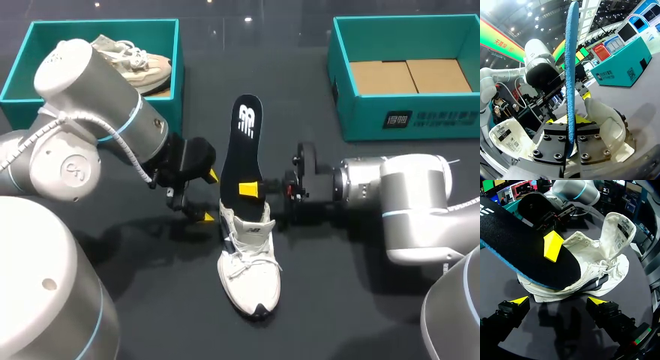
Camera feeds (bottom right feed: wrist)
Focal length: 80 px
In camera coordinates, the tongue at (x=618, y=229) has a depth of 10.4 cm.
Measured in 3D, the distance from pixel (x=501, y=300) to the tongue at (x=618, y=229) is 33.1 cm.
The distance between the camera and pixel (x=535, y=288) comes out to 10.7 cm.
From pixel (x=517, y=305) to pixel (x=538, y=253) it is 6.4 cm.
The z-distance from the camera to pixel (x=598, y=268) is 12.1 cm.
Pixel (x=518, y=289) sits deeper in the scene than pixel (x=517, y=305), by 12.0 cm.
The range from the camera to pixel (x=501, y=300) is 15.5 cm.
Comparing pixel (x=538, y=253) with pixel (x=587, y=278), the nearer to the camera is pixel (x=538, y=253).
